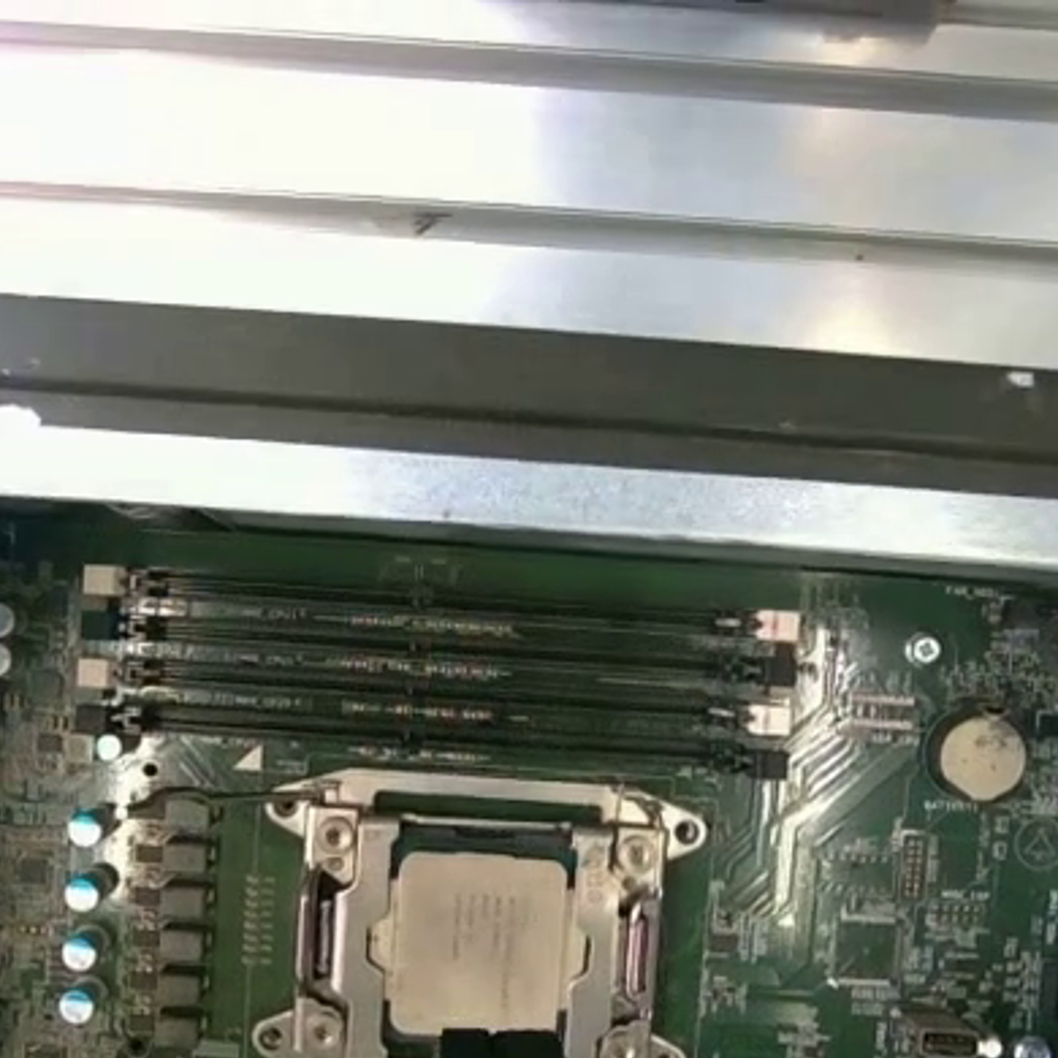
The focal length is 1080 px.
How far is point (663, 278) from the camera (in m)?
0.28
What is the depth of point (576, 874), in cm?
25.0
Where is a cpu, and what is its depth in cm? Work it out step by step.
Location: (481, 939)
Edges: (373, 945), (568, 945)
Size in pixels = 568 - 373 = 195 px
True size ≈ 4.5 cm
Depth = focal length * true size / size in pixels = 1080 * 4.5 / 195 = 24.9 cm
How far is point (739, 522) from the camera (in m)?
0.10
